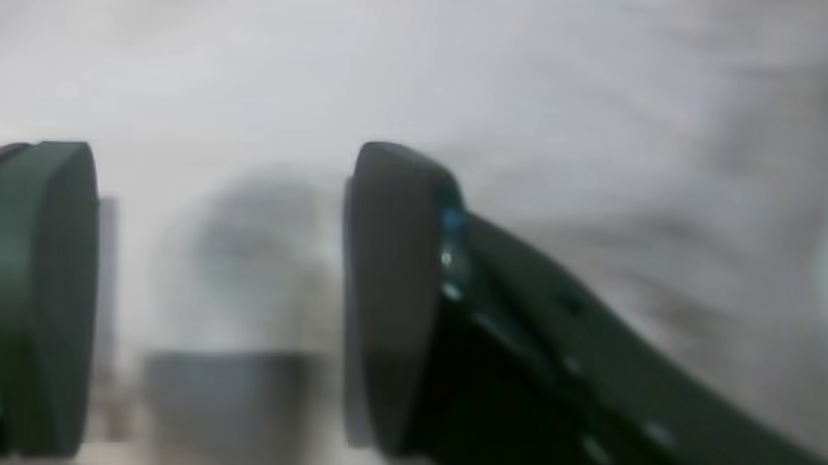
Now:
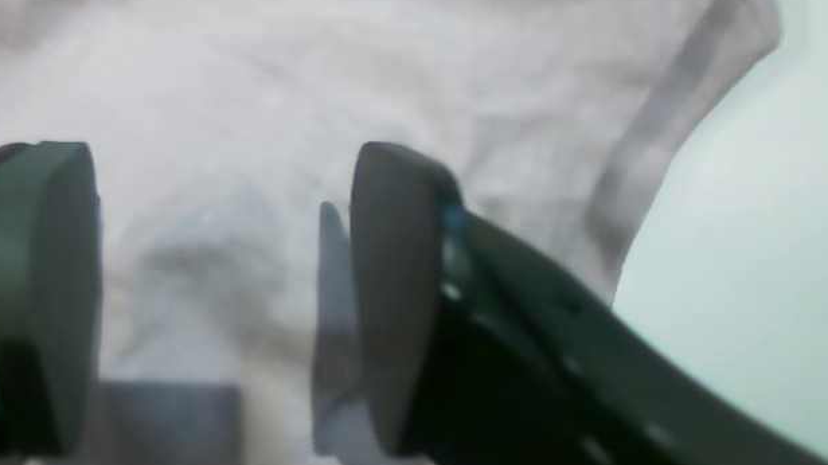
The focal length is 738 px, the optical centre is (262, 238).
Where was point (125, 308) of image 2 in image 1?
hidden
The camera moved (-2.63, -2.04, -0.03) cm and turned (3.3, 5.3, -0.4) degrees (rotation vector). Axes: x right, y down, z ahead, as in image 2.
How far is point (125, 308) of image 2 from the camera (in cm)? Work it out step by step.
Same point in image 1: hidden, so can't triangulate
Estimated depth ≈ 13.5 cm
